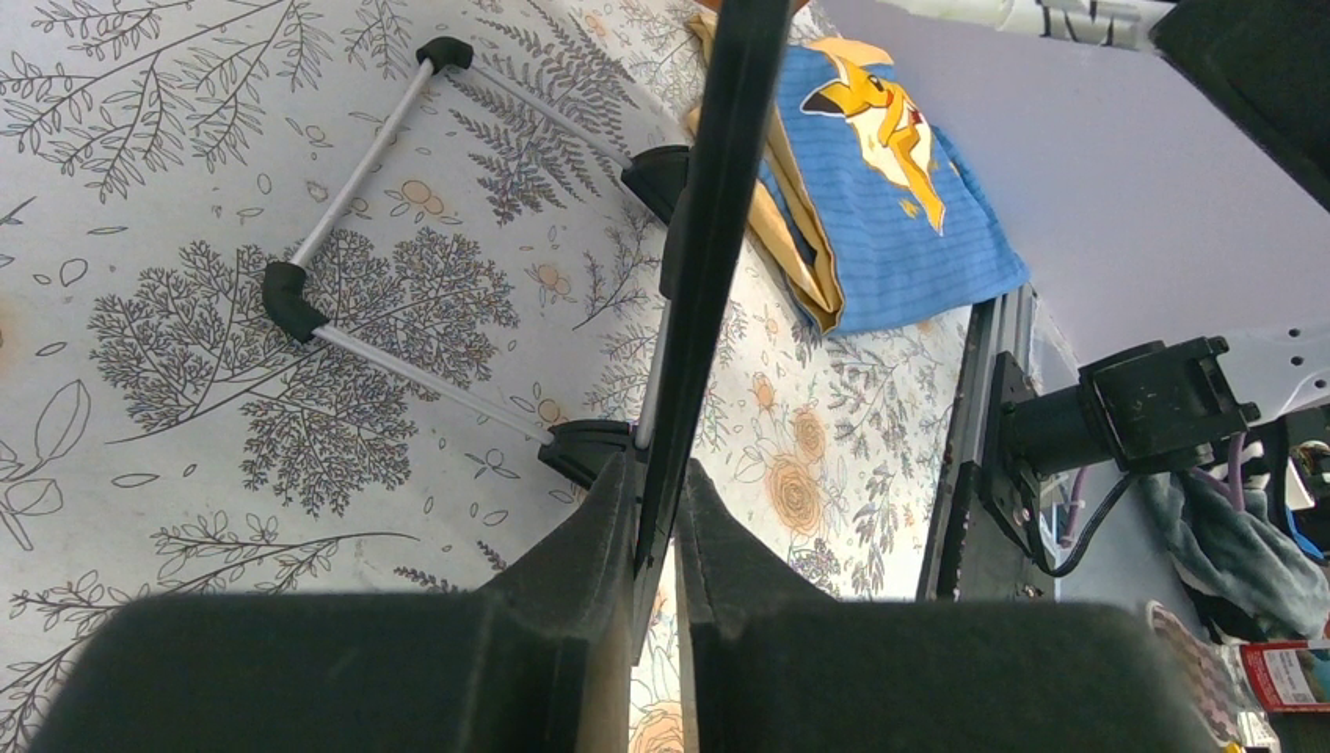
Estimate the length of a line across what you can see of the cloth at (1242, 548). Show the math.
Physical span ≈ 9.9 cm
Edge pixels: (1195, 584), (1273, 526)
Span in pixels = √((1273 - 1195)² + (584 - 526)²) = 97 px
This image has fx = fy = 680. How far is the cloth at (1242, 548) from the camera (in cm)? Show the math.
Distance from the camera = focal length × physical span / span in pixels = 680 × 9.9 / 97 = 69.4 cm
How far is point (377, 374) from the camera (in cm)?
21.6
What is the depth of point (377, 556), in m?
0.197
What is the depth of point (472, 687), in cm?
3.1
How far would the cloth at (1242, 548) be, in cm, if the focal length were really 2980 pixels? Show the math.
Distance from the camera = focal length × physical span / span in pixels = 2980 × 9.9 / 97 = 304.1 cm
